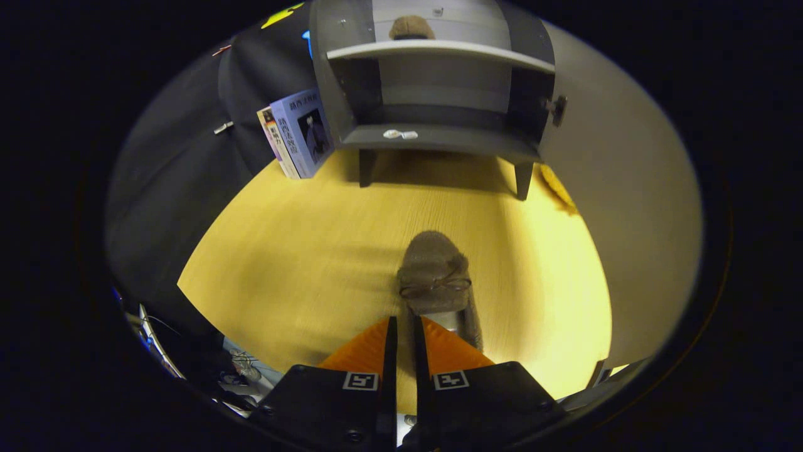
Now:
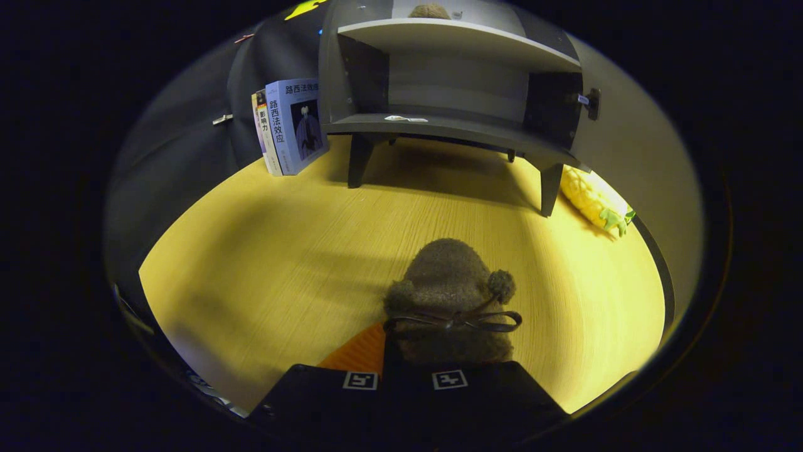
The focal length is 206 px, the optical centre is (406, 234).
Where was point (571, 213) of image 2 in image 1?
[548, 195]
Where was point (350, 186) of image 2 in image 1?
[361, 185]
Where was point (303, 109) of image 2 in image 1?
[308, 120]
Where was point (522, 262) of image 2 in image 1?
[495, 243]
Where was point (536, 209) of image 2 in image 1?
[514, 194]
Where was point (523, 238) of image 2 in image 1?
[499, 221]
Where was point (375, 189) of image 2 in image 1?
[382, 186]
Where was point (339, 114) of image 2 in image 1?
[345, 131]
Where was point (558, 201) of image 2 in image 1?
[535, 186]
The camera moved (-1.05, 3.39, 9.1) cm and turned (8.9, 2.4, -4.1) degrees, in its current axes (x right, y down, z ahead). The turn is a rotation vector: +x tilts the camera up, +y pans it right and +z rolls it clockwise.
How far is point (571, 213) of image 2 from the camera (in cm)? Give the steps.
Match in image 1: (548, 195)
Lens distortion: too large to triangulate
Depth ≈ 29.2 cm
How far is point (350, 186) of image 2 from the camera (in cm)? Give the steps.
Match in image 1: (361, 185)
Lens distortion: too large to triangulate
Depth ≈ 31.5 cm
